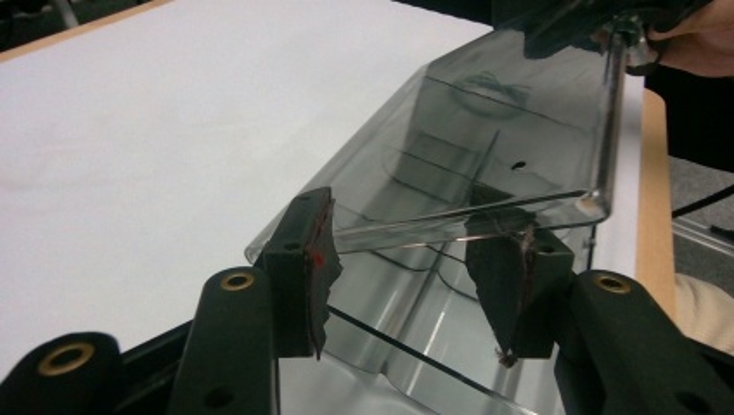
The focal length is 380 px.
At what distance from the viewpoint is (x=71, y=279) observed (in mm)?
188

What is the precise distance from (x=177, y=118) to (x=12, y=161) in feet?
0.34

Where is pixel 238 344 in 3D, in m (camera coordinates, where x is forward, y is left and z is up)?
(0.055, 0.019, -0.020)

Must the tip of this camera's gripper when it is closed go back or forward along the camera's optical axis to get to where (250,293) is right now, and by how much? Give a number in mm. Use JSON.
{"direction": "back", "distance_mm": 46}

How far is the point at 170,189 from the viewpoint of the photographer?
23.5 centimetres

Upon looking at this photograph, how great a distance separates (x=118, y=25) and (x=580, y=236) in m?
0.47

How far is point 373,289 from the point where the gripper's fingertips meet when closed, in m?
0.09

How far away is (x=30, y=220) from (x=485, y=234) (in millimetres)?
250

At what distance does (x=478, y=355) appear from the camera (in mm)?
175

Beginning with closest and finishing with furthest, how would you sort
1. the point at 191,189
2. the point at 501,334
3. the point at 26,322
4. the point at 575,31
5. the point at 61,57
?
the point at 501,334, the point at 26,322, the point at 575,31, the point at 191,189, the point at 61,57

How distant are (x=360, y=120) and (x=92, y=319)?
0.21 meters

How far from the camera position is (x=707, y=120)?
110.5 cm

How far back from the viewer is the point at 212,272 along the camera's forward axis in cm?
19.6

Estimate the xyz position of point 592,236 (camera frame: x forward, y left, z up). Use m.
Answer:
(0.234, -0.142, -0.018)

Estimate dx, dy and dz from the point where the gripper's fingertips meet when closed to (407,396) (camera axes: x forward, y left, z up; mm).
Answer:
(48, -8, -74)

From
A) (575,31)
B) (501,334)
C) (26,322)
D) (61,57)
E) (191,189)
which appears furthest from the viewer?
(61,57)

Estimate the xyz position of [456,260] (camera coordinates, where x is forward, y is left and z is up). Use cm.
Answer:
(21.0, -5.0, -2.9)

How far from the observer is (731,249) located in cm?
118.7

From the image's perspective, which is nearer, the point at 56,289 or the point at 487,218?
the point at 487,218

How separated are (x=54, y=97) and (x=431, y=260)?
0.31m

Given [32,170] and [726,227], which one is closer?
[32,170]

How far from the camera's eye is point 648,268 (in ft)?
0.78

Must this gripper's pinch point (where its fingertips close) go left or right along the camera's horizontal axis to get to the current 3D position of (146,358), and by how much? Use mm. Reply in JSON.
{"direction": "left", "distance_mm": 46}

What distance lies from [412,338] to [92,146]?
0.25 metres

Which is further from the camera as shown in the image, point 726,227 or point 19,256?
point 726,227

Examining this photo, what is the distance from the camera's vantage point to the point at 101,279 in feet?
0.62

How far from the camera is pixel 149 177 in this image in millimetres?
240
